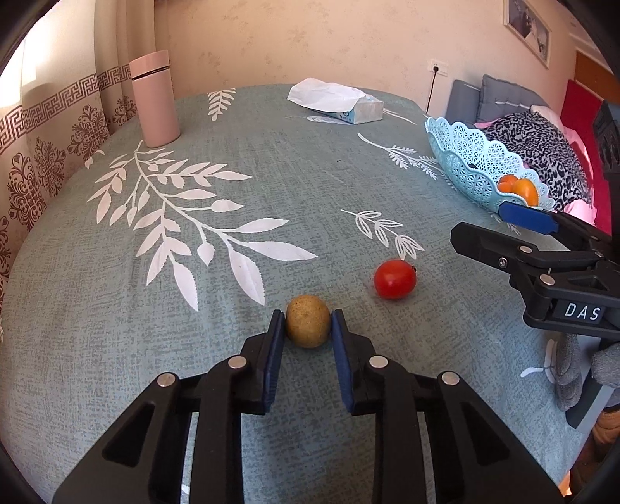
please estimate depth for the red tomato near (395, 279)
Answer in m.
0.136 meters.
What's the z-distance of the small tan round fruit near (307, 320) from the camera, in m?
0.113 meters.
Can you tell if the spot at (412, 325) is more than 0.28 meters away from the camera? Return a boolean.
False
